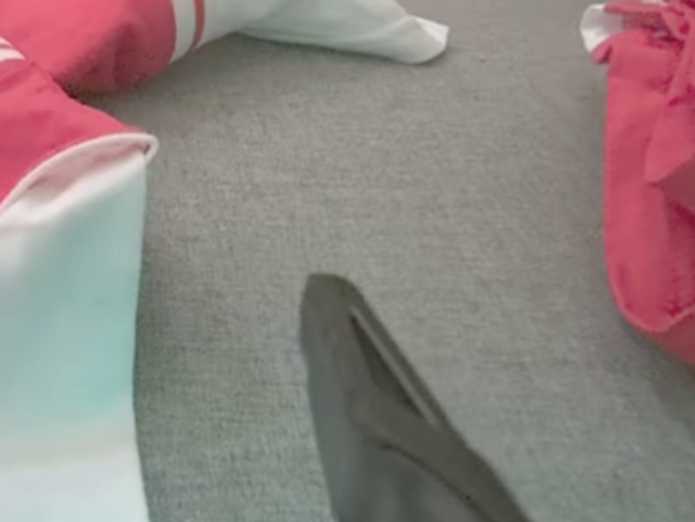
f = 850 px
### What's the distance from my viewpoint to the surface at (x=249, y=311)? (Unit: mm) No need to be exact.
189 mm

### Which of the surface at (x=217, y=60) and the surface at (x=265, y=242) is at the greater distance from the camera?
The surface at (x=217, y=60)

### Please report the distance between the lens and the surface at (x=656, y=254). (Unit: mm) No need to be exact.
192 mm

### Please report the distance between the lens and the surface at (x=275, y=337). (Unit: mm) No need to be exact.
185 mm

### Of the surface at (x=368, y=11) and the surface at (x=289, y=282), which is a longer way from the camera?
The surface at (x=368, y=11)

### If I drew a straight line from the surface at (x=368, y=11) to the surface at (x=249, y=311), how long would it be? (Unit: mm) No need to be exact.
133 mm

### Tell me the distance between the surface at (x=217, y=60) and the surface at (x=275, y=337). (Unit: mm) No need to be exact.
123 mm

